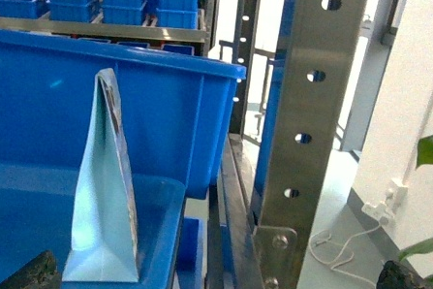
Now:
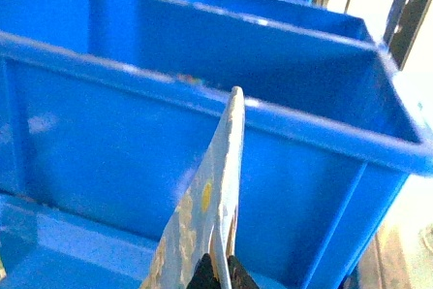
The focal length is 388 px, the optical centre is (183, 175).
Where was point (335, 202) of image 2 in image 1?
[192, 107]
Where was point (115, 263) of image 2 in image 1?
[48, 186]
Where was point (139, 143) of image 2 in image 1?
[61, 88]
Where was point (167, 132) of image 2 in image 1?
[79, 76]
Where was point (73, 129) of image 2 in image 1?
[10, 87]
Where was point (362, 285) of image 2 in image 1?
[225, 178]
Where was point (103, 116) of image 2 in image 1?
[33, 73]
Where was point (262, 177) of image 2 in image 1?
[145, 99]
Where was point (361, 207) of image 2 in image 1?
[207, 108]
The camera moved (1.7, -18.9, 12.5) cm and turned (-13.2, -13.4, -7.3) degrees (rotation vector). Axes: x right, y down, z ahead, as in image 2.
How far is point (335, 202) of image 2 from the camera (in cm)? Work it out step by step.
In image 1: (192, 107)
Lens distortion: small
Corrected for the turn = (192, 107) rotated by (13.2, 13.4, 7.3) degrees = (305, 13)
Disparity in y = 13 − 202 = -189 px
Pixels from centre = 13 − 175 = -162 px
Depth = (focal length × move down − pixels from centre × move ahead) ÷ disparity = (388 × (-18.9) − (-162) × 12.5) ÷ (-189) = (-7333.2 − (-2025)) ÷ (-189) = -5308.2 ÷ (-189) = 28.1 cm
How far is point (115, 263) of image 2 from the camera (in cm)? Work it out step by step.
In image 1: (48, 186)
Lens distortion: small
Corrected for the turn = (48, 186) rotated by (13.2, 13.4, 7.3) degrees = (147, 86)
Disparity in y = 86 − 263 = -177 px
Pixels from centre = 86 − 175 = -89 px
Depth = (focal length × move down − pixels from centre × move ahead) ÷ disparity = (388 × (-18.9) − (-89) × 12.5) ÷ (-177) = (-7333.2 − (-1112.5)) ÷ (-177) = -6220.7 ÷ (-177) = 35.1 cm
